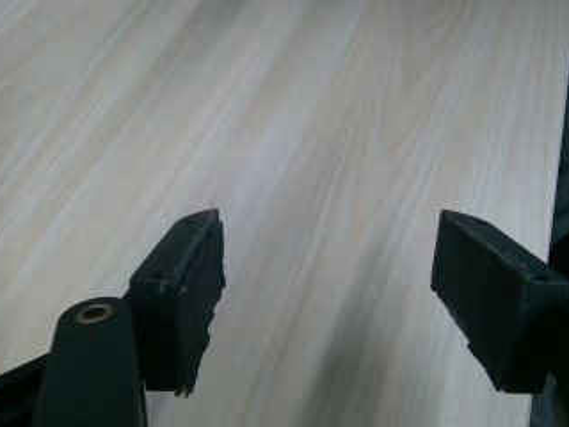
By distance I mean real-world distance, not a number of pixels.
[request] Pixel 283,105 to pixel 436,114, how far? A rough figure will do.
[reply] 7 cm
[request] How far is pixel 319,317 from pixel 525,171? A rough figure will do.
[reply] 11 cm
[request] Measure pixel 308,145 to pixel 194,340, straight line. A rough figure will do.
[reply] 12 cm
[request] Between pixel 525,171 and pixel 194,340, which is nearer the lens?
[reply] pixel 194,340
[request] Which is closer to the camera if you compare pixel 319,317 and pixel 283,105?
[reply] pixel 319,317
